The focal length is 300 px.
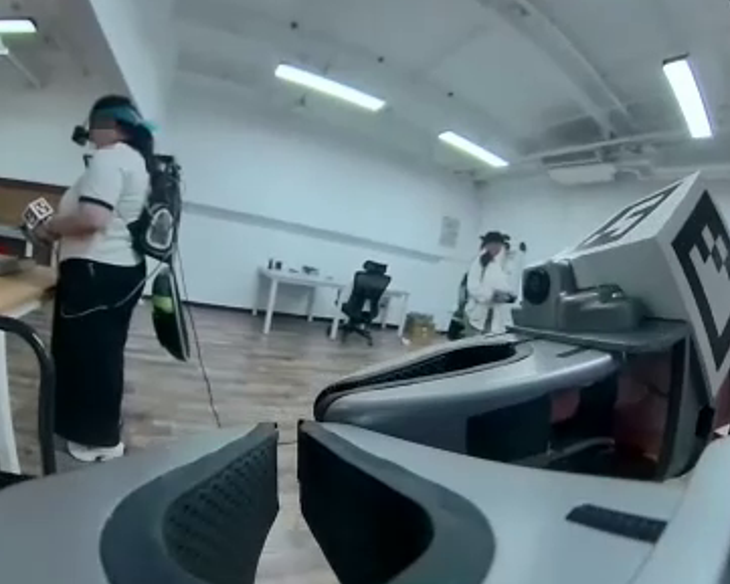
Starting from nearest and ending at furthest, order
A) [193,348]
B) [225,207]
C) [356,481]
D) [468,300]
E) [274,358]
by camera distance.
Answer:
1. [356,481]
2. [193,348]
3. [274,358]
4. [468,300]
5. [225,207]

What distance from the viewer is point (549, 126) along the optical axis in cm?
381.4

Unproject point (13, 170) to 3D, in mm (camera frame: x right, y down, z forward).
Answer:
(-4507, -1604, 2197)

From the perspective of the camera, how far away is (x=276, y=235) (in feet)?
13.934

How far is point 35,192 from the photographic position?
7.990 ft

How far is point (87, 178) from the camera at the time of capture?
702mm

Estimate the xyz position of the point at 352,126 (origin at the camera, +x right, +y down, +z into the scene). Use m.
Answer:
(-0.098, -2.490, 4.309)

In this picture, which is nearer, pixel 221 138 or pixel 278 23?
pixel 278 23

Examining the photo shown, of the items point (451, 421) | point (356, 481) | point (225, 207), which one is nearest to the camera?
point (356, 481)

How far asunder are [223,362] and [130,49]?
2.597 m

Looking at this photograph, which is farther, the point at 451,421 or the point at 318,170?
the point at 318,170

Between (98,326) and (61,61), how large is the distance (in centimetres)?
432.7

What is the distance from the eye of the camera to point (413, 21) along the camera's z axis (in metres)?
2.412

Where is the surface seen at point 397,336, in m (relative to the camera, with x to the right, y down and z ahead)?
(0.531, 0.719, 5.076)

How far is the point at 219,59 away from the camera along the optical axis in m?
2.889

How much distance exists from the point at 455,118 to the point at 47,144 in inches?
222.02

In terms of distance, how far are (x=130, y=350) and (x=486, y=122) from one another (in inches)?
200.38

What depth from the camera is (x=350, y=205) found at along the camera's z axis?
4.670 m

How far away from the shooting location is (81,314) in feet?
2.578

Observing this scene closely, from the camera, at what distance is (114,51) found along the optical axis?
3.848 ft

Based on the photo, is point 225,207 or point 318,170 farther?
point 318,170

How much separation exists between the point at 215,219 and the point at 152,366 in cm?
252.9

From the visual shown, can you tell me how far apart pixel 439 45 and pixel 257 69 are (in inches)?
85.57
